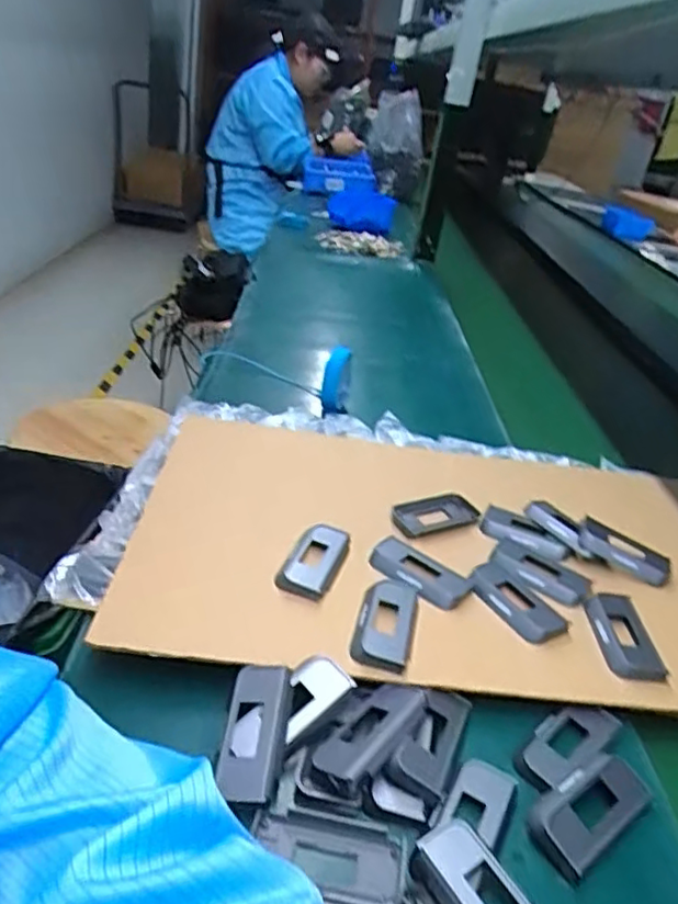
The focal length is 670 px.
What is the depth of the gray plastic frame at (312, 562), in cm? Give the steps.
Endpoints: (332, 527), (295, 595)
Physical span ≈ 5.6 cm
Apparent span = √((332 − 295)² + (595 − 527)²) = 77 px
Depth = focal length × physical span / apparent span = 670 × 5.6 / 77 = 48.7 cm
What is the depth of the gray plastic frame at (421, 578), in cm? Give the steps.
Endpoints: (374, 548), (463, 599)
Physical span ≈ 7.6 cm
Apparent span = √((463 − 374)² + (599 − 548)²) = 103 px
Depth = focal length × physical span / apparent span = 670 × 7.6 / 103 = 49.4 cm
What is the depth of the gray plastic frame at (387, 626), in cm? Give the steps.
Endpoints: (397, 581), (374, 668)
Physical span ≈ 5.9 cm
Apparent span = √((397 − 374)² + (668 − 581)²) = 90 px
Depth = focal length × physical span / apparent span = 670 × 5.9 / 90 = 43.9 cm
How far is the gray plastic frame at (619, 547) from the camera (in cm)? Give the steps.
Endpoints: (580, 530), (670, 577)
Physical span ≈ 8.0 cm
Apparent span = √((670 − 580)² + (577 − 530)²) = 102 px
Depth = focal length × physical span / apparent span = 670 × 8.0 / 102 = 52.5 cm
